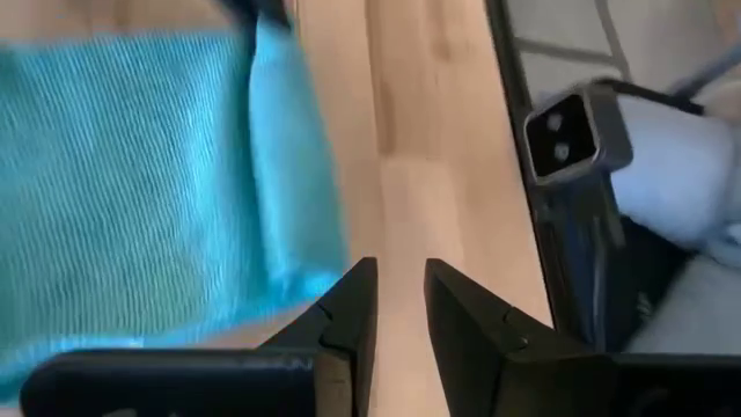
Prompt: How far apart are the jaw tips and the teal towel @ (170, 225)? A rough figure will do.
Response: Around 4 inches to the teal towel @ (170, 225).

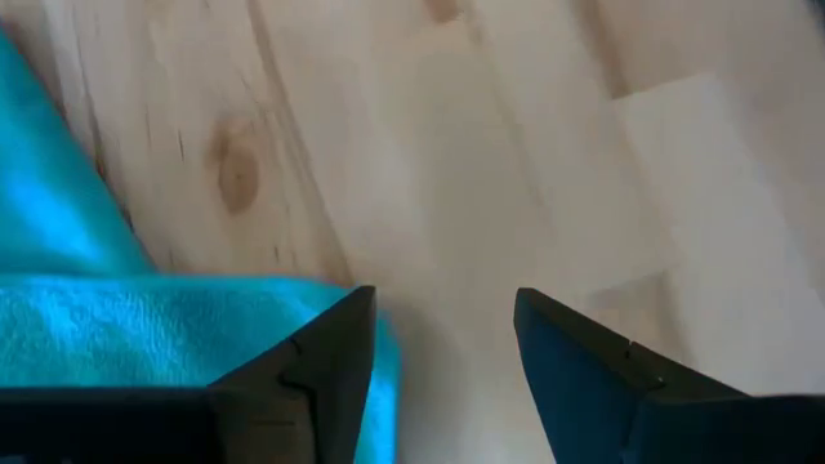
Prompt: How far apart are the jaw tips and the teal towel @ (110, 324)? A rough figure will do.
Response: Around 5 inches to the teal towel @ (110, 324).

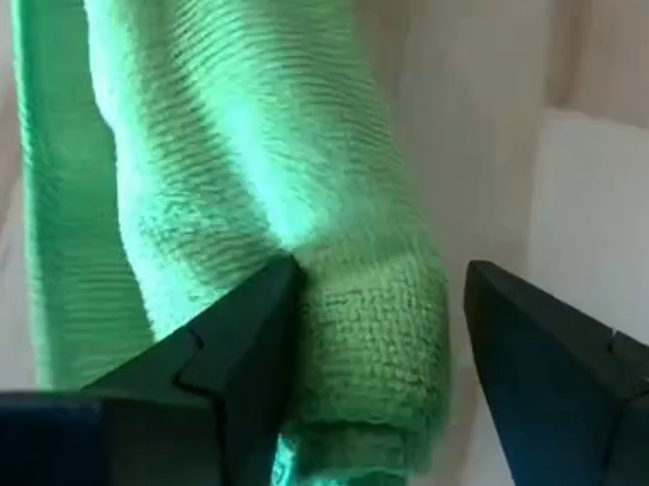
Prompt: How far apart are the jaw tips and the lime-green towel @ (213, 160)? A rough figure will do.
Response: Around 2 inches to the lime-green towel @ (213, 160).

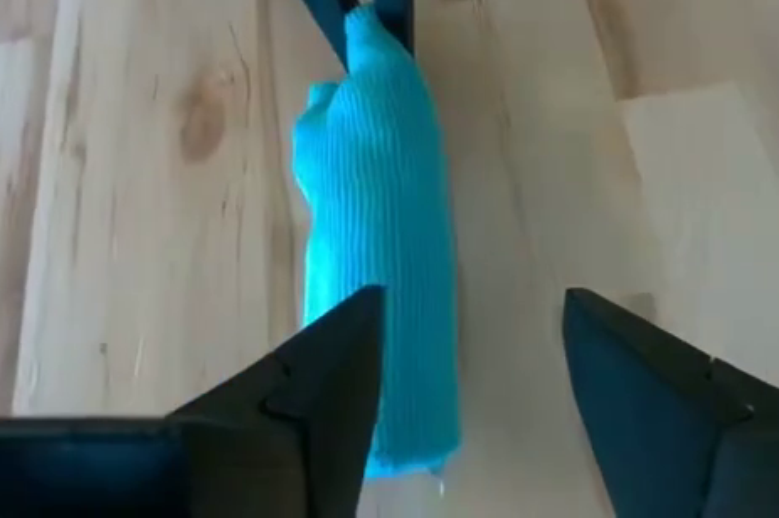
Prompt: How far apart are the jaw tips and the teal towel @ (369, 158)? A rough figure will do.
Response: Around 2 inches to the teal towel @ (369, 158).

